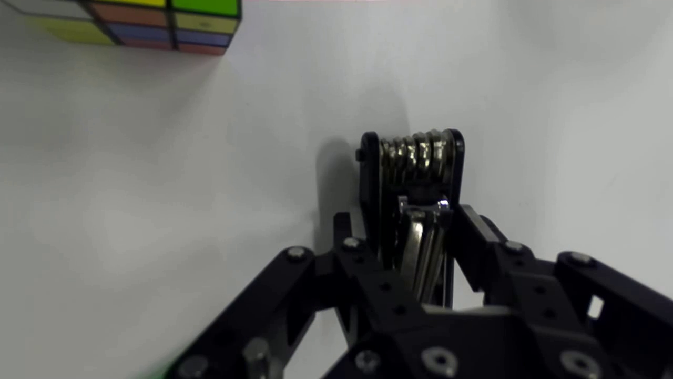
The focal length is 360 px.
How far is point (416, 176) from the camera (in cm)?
15.7
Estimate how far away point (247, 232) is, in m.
0.157
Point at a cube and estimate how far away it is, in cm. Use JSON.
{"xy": [183, 25], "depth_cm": 9.9}
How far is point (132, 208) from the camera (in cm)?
14.0
